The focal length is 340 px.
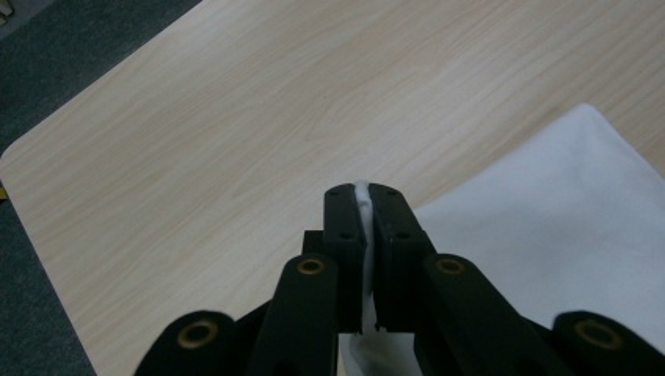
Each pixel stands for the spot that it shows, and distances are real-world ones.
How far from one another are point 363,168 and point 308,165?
0.043m

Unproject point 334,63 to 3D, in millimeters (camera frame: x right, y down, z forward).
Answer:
(2, -102, 278)

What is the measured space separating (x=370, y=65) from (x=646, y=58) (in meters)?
0.202

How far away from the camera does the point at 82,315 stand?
0.268 metres

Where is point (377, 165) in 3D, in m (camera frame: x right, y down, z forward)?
(0.034, -0.018, 0.260)

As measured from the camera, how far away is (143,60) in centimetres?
30.2

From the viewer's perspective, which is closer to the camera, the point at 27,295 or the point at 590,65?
the point at 590,65

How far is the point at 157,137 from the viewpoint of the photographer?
0.941 feet

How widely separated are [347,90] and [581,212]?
0.188 meters

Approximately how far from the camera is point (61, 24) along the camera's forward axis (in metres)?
1.203

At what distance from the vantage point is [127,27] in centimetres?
117.3

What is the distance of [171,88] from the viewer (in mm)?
294

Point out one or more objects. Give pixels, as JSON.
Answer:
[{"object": "cloth", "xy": [361, 206]}]

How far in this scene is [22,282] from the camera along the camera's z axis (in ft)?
3.441

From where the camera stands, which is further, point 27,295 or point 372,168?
point 27,295

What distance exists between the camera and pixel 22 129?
3.768 ft

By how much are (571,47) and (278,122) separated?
0.233m

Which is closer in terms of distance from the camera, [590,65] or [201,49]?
[590,65]
